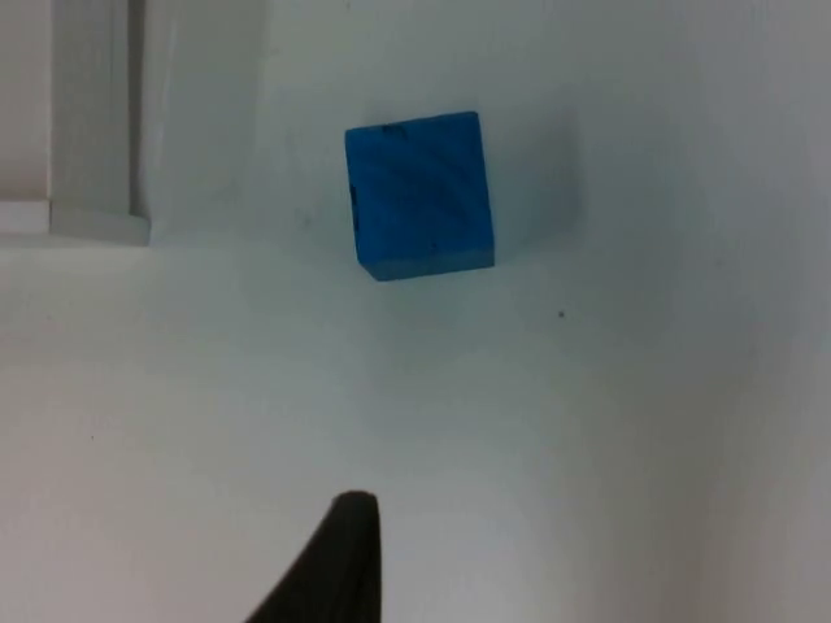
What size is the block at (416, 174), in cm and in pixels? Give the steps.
Actual size ≈ 6.0 cm
Opposite edges: (409, 121), (429, 274)
Apparent size = √((429 − 409)² + (274 − 121)²) = 154 px
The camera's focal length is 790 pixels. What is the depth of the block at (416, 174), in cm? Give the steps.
Depth = focal length × actual size / apparent size = 790 × 6.0 / 154 = 30.8 cm
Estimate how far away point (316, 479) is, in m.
0.328
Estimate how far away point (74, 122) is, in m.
0.298
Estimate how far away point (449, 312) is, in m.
0.329
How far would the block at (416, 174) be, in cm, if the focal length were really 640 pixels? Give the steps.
Depth = focal length × actual size / apparent size = 640 × 6.0 / 154 = 24.9 cm
